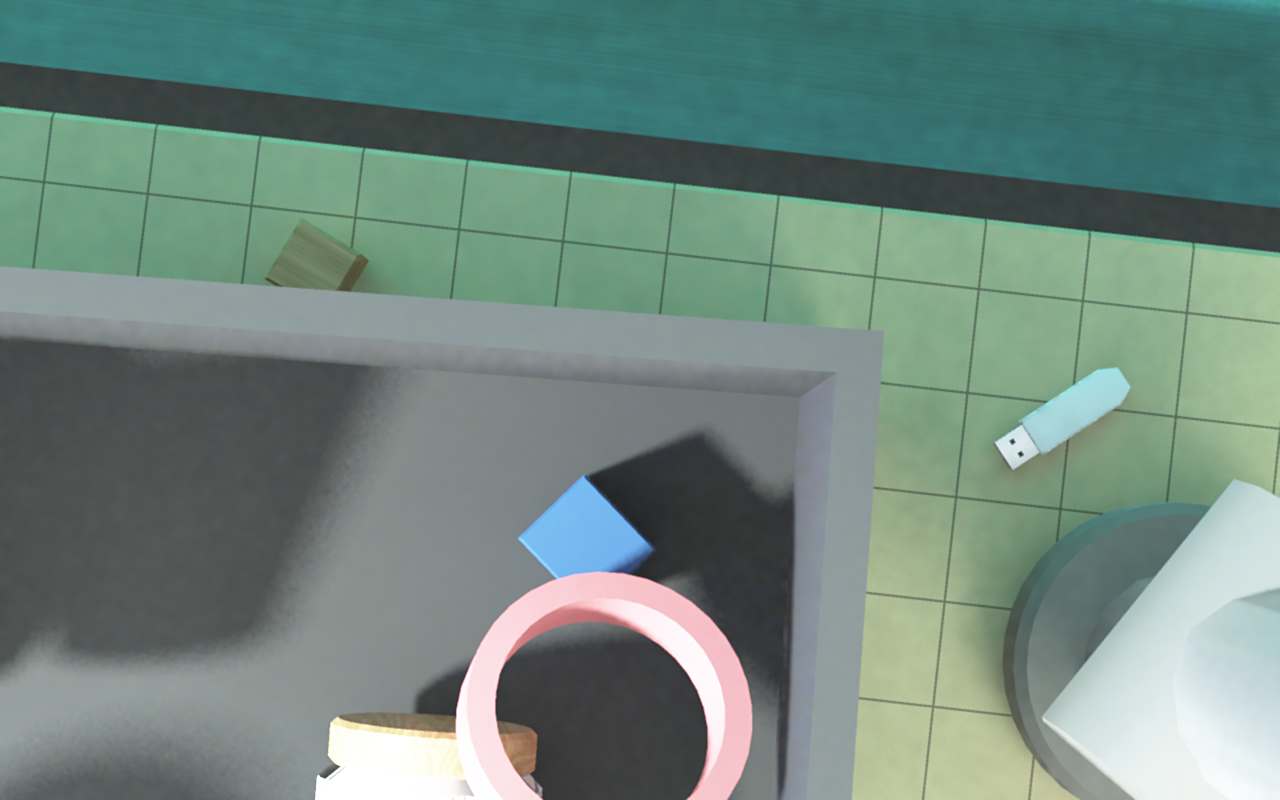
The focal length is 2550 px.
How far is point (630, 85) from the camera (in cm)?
139.3
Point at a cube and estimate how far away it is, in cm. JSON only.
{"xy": [316, 261], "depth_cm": 89.4}
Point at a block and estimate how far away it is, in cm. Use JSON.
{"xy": [586, 535], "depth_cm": 87.5}
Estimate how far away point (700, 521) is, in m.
0.91
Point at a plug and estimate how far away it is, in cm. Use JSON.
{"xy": [1063, 416], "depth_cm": 90.9}
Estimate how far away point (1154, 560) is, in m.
0.88
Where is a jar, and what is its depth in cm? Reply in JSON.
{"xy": [410, 758], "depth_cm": 83.6}
